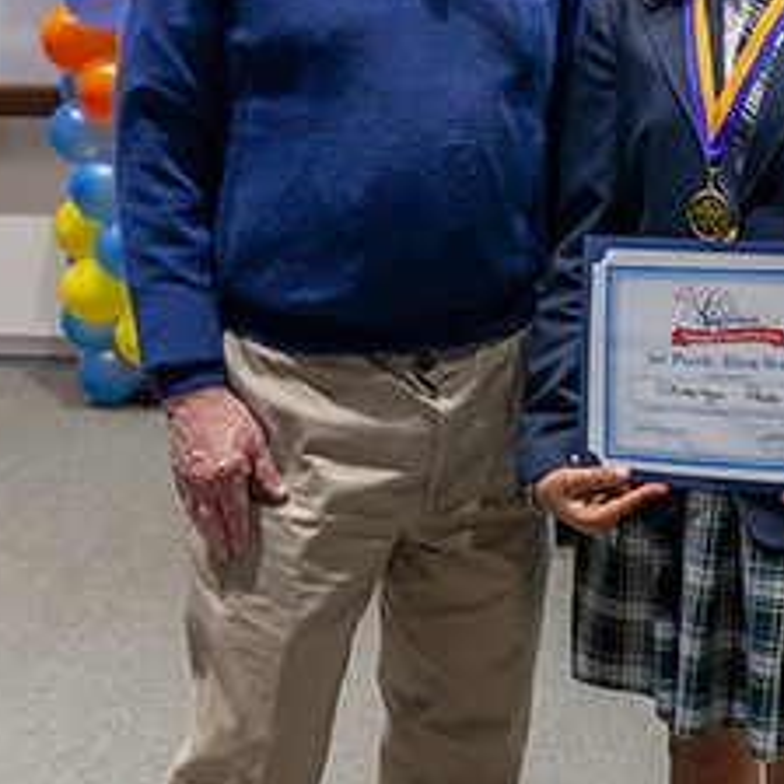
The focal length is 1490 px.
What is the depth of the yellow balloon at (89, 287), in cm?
391.4
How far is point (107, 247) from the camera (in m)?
3.719
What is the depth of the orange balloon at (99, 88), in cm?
370.5
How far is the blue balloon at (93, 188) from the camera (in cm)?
376.2
